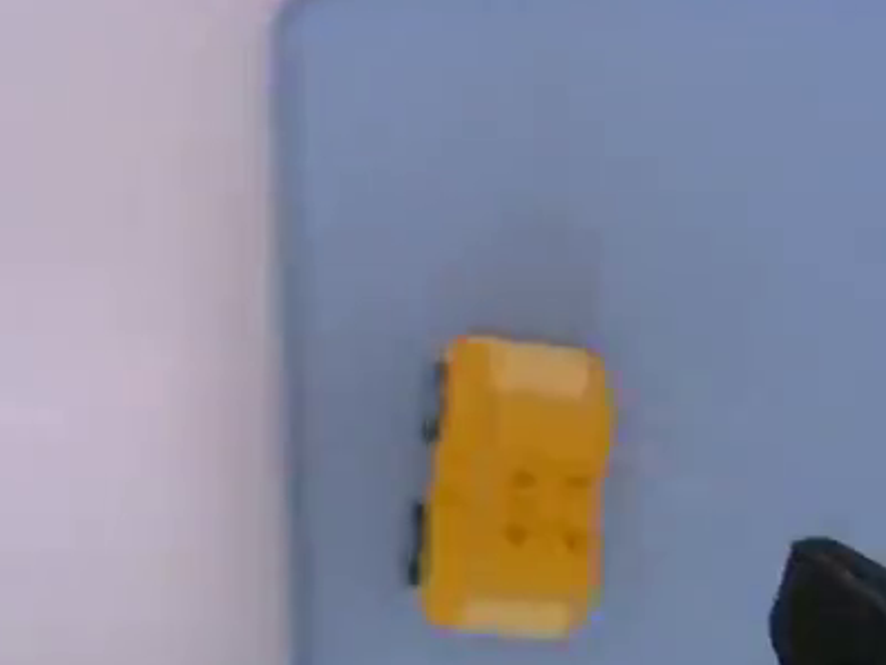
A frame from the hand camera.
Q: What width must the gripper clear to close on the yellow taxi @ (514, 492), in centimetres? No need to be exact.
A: 6 centimetres
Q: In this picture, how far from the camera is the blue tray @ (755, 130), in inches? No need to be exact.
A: 13 inches
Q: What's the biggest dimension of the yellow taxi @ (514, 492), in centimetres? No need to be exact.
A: 9 centimetres
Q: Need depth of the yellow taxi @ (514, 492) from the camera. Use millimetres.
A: 264 millimetres
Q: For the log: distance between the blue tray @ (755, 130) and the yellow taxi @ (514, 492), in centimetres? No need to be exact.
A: 18 centimetres
